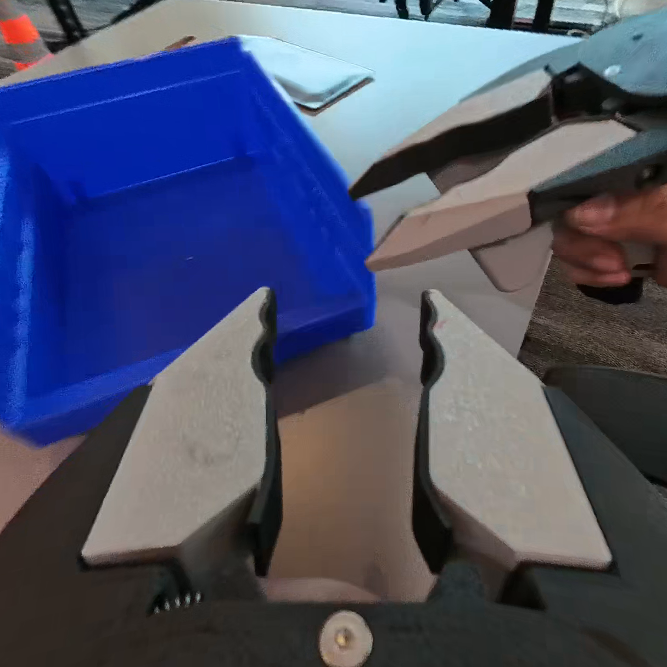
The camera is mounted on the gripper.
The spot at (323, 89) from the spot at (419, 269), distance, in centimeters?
around 31.5cm

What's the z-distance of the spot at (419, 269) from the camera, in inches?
around 13.5in

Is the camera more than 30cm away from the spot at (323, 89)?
yes

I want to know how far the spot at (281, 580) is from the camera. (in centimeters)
around 22.0cm

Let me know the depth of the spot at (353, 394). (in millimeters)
around 281mm

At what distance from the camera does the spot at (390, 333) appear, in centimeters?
around 30.7cm

